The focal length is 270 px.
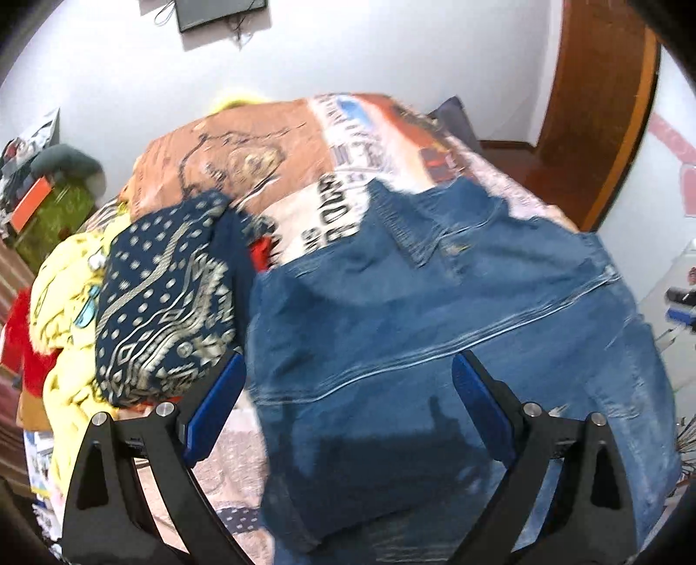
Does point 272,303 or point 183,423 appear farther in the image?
point 272,303

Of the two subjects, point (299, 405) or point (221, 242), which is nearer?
point (299, 405)

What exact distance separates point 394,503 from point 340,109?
658 millimetres

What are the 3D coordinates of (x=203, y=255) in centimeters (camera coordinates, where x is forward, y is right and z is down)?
(22.6, -13.6, -2.4)

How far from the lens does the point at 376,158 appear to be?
17.05 inches

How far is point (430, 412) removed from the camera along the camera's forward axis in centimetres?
17.3

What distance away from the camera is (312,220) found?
0.36 meters

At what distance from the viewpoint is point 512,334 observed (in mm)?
209

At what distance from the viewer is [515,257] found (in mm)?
267

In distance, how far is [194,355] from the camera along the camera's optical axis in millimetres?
184

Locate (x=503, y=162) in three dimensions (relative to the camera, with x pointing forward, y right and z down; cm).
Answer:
(148.3, 107.0, -81.1)

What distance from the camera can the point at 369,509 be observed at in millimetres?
126

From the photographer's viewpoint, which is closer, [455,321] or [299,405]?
[299,405]

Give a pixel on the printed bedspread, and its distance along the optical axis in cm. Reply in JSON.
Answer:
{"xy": [270, 148], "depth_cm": 48.5}

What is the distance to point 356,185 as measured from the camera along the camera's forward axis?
0.37m

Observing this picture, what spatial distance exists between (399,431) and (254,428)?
0.13 metres

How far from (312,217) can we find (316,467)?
1.001ft

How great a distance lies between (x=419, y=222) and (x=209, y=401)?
26.4 centimetres
